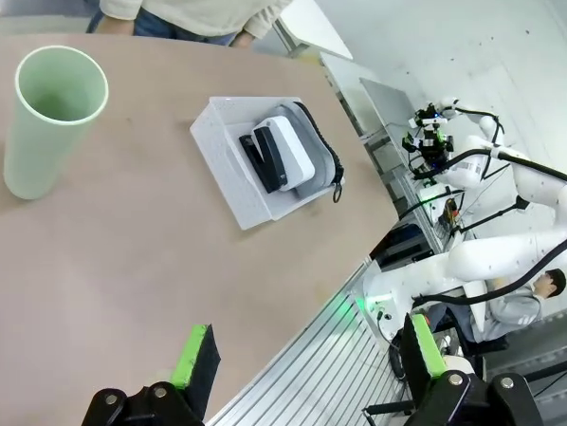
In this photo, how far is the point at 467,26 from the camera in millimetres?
2465

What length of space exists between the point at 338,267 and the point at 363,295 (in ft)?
1.184

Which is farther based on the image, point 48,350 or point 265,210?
point 265,210

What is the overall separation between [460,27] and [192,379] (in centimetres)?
340.2

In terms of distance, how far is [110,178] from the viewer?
40.3cm

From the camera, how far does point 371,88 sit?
1.909m

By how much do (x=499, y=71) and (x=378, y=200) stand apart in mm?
2511

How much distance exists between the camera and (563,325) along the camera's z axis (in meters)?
2.616

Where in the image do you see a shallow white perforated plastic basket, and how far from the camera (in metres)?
[220, 165], 0.530 metres

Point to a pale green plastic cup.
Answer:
(50, 119)

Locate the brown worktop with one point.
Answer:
[121, 274]

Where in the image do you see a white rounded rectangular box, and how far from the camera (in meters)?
(291, 151), 0.619 meters

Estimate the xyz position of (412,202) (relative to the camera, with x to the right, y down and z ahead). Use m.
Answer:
(0.772, -0.069, 1.947)

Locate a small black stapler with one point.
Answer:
[263,159]

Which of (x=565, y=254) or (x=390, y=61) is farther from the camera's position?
(x=390, y=61)

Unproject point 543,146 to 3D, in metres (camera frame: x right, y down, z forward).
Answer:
(2.350, -0.646, 2.441)

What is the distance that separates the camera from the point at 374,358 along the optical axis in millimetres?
924

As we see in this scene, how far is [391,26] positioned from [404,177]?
1.899 m

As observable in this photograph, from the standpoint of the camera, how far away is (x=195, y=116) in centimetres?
56.7

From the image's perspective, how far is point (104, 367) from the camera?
305mm

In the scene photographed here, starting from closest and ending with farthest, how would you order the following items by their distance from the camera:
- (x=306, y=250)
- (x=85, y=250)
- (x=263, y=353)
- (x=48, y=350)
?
(x=48, y=350), (x=85, y=250), (x=263, y=353), (x=306, y=250)

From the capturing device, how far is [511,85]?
2.445m
